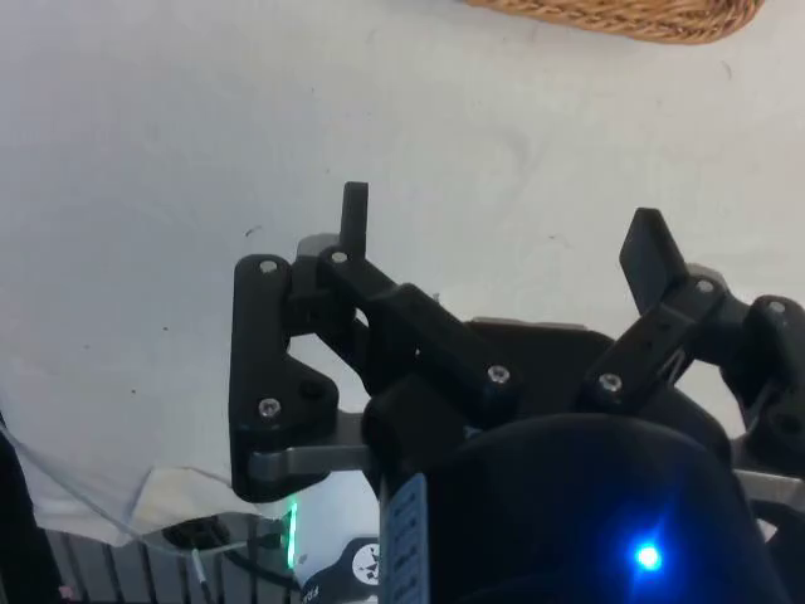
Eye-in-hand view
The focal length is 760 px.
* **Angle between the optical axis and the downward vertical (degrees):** 40
